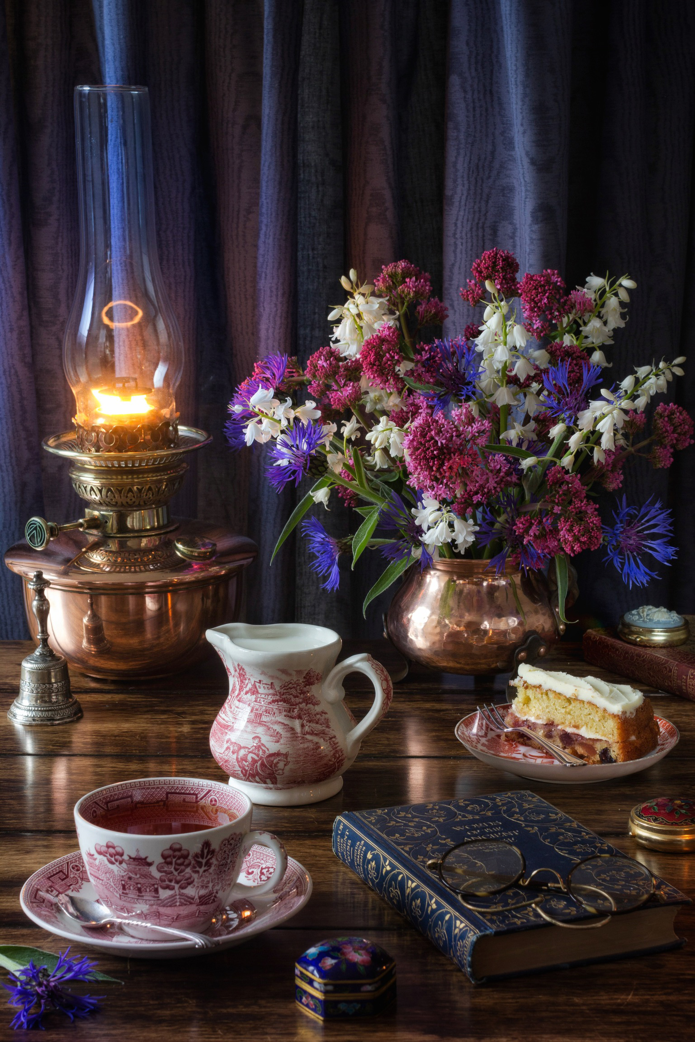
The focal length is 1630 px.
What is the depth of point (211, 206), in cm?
149.1
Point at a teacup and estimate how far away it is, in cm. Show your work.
Pixel: (171, 851)
Edges: (77, 836), (286, 865)
Size in the image = √((286 - 77)² + (865 - 836)²) = 211 px
Physical size ≈ 10.4 cm
Distance = focal length · physical size / size in the image = 1630 · 10.4 / 211 = 80.3 cm
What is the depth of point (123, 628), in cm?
122.1
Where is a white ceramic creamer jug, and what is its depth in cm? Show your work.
Pixel: (289, 712)
Edges: (285, 624), (293, 805)
Size in the image = √((293 - 285)² + (805 - 624)²) = 181 px
Physical size ≈ 11.0 cm
Distance = focal length · physical size / size in the image = 1630 · 11.0 / 181 = 99.1 cm
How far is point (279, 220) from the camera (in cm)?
142.2
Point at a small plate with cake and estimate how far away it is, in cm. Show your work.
Pixel: (572, 729)
Edges: (456, 728), (676, 732)
Size in the image = √((676 - 456)² + (732 - 728)²) = 220 px
Physical size ≈ 14.3 cm
Distance = focal length · physical size / size in the image = 1630 · 14.3 / 220 = 106.0 cm
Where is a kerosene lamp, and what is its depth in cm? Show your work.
Pixel: (126, 432)
Edges: (110, 87), (139, 674)
Size in the image = √((139 - 110)² + (674 - 87)²) = 588 px
Physical size ≈ 45.8 cm
Distance = focal length · physical size / size in the image = 1630 · 45.8 / 588 = 127.0 cm
